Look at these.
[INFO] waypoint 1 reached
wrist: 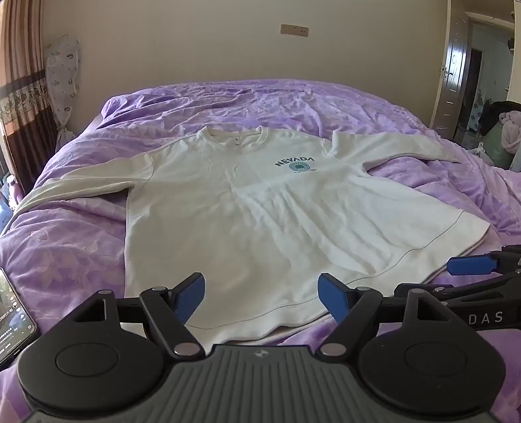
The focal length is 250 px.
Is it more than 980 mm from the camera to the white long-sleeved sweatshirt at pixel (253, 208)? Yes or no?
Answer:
No
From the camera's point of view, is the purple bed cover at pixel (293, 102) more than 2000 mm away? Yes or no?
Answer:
No
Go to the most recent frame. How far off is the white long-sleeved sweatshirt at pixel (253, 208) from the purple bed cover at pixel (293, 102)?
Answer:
765 mm
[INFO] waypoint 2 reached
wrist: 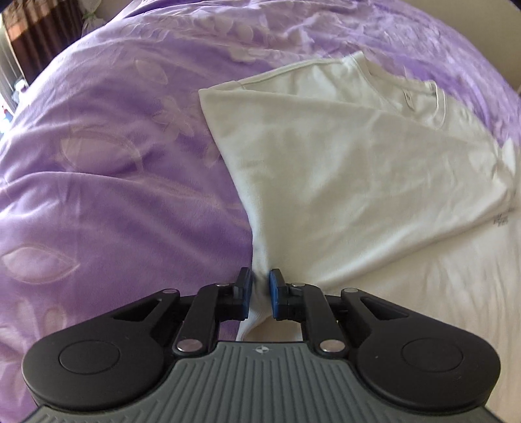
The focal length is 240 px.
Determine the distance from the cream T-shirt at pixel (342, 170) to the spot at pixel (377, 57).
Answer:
255 mm
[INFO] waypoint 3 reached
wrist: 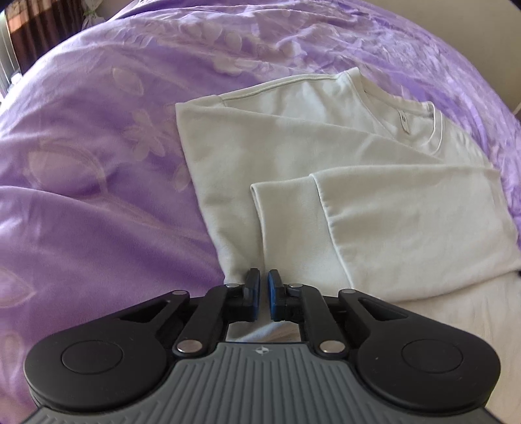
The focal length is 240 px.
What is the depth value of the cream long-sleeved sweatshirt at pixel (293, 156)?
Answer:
197 mm
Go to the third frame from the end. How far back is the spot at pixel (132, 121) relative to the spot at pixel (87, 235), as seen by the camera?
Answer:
405 mm
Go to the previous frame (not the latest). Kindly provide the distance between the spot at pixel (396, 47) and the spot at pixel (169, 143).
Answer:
476 mm
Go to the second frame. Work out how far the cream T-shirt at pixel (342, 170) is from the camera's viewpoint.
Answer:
199 mm
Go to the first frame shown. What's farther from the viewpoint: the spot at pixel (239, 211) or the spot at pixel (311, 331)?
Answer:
The spot at pixel (239, 211)
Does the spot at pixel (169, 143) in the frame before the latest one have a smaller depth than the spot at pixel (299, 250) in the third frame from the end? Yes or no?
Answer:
Yes
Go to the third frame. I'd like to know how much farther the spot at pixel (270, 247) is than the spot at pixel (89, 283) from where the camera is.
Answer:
47 mm
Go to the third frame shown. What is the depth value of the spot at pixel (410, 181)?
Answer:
225 mm
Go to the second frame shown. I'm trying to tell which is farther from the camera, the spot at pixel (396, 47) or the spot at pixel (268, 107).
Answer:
The spot at pixel (396, 47)
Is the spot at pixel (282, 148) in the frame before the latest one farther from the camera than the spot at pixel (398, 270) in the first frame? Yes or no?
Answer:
No
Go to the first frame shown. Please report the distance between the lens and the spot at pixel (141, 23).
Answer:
1359 mm
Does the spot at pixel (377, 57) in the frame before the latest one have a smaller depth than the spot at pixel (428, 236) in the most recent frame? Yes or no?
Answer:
No
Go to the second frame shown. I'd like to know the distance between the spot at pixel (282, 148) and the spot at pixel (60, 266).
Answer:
187 mm
